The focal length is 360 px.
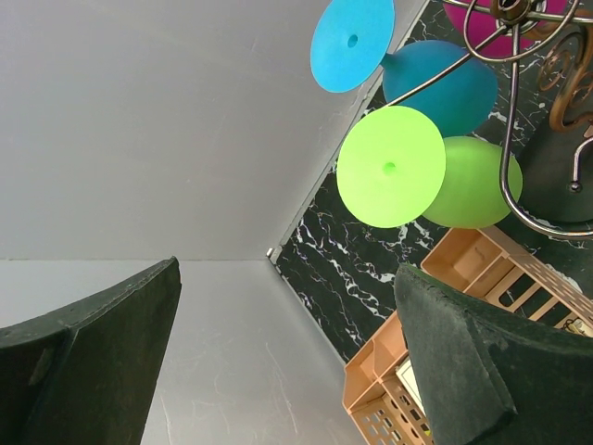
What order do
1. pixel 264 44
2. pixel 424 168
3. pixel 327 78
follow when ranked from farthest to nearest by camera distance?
pixel 264 44 > pixel 327 78 > pixel 424 168

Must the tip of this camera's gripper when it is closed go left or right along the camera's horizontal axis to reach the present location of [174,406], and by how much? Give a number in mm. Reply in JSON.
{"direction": "left", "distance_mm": 152}

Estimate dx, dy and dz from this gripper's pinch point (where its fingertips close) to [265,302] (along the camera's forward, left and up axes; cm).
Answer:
(59.3, 4.8, -14.0)

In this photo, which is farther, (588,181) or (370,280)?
(370,280)

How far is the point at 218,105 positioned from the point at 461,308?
21.28 inches

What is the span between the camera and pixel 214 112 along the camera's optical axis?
572 mm

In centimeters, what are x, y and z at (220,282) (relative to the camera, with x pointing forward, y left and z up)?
(72.7, 13.7, -11.5)

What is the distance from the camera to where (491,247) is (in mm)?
482

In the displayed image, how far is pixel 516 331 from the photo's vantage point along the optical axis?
0.254 ft

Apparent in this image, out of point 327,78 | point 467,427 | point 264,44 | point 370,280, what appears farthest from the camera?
point 370,280

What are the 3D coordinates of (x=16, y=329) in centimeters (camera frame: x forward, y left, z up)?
(8.0, 6.1, -2.3)

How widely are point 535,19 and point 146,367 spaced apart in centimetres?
24.9

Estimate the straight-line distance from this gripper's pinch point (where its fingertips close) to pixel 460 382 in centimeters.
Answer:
7.7

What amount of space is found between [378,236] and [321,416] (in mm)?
309

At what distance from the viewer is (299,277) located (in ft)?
2.50

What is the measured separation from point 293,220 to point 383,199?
575mm

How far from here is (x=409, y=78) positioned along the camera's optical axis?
0.29m

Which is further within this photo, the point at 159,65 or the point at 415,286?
the point at 159,65

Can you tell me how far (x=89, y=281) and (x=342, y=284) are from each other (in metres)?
0.43

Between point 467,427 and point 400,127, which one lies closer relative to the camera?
point 467,427

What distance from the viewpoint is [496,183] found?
0.906ft

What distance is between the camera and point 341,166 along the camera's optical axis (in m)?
0.25

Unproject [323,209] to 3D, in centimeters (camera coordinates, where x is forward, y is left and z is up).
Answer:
(72.7, -6.8, 3.0)

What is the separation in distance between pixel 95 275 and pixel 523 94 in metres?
0.69

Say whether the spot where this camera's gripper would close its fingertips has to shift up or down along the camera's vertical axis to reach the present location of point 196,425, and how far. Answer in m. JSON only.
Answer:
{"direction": "down", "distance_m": 0.247}

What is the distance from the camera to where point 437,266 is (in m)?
0.49

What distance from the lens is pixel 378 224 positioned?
0.23 meters
